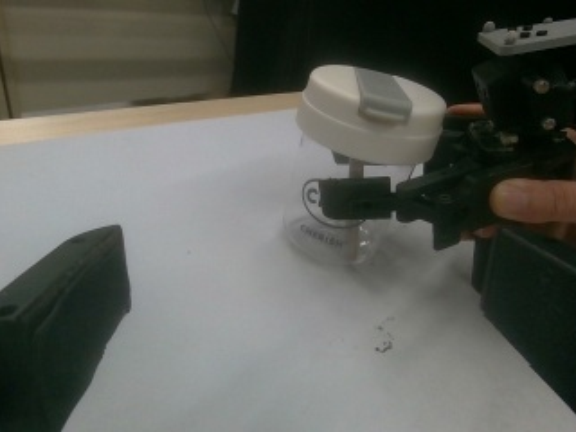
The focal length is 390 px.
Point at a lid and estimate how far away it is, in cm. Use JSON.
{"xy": [369, 112], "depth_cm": 18.9}
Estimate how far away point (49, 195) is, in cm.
27.7
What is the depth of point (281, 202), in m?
0.32
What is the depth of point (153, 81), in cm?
163.8
